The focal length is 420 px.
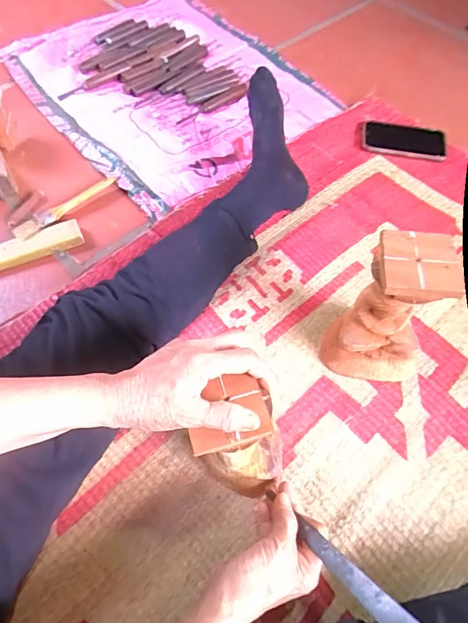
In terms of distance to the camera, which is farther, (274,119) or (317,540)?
(274,119)

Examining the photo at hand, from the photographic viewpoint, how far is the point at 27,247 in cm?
62.6

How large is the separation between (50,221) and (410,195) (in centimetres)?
57.8

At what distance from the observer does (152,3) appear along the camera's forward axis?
3.122ft

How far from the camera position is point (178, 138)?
0.76 m

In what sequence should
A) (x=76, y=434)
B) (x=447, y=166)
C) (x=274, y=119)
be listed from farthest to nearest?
(x=447, y=166), (x=274, y=119), (x=76, y=434)

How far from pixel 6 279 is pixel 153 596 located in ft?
1.52

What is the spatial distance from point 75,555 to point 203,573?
138 mm

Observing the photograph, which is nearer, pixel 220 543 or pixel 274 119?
pixel 220 543

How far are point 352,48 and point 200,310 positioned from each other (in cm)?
73.8

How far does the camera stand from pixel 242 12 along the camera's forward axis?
1.06 meters

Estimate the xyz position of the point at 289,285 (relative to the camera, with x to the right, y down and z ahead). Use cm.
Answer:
(8.0, -3.7, 60.3)

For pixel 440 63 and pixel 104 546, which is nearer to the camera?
pixel 104 546

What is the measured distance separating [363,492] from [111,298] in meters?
0.36

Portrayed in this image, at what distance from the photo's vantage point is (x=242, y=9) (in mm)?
1053

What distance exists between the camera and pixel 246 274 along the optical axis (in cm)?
61.1

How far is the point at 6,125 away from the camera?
68.6cm

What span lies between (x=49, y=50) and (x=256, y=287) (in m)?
0.74

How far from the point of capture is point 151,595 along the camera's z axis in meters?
0.42

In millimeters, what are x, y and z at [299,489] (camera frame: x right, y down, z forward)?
(75, 203, 476)

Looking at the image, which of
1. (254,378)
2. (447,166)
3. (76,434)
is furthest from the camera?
(447,166)

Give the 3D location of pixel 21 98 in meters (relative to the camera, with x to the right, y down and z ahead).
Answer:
(-0.416, -0.418, 0.818)

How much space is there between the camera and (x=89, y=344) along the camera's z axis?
1.438 feet
